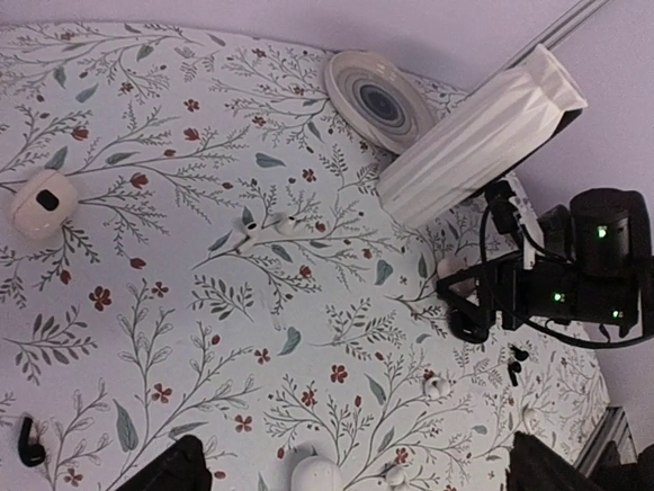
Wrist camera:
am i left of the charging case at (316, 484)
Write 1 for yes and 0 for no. 0
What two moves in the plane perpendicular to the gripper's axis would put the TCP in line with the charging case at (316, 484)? Left: 1.1 inches, then down: 6.1 inches.
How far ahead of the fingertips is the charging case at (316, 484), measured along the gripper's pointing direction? 3.4 inches.
